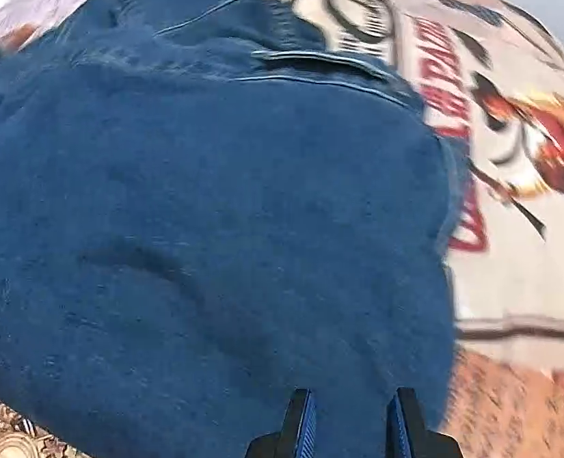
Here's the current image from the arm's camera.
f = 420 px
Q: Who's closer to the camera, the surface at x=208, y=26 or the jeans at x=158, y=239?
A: the jeans at x=158, y=239
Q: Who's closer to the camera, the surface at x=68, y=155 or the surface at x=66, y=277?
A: the surface at x=66, y=277
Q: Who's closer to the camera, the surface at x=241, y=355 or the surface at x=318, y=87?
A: the surface at x=241, y=355
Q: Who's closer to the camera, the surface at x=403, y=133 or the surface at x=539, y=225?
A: the surface at x=403, y=133
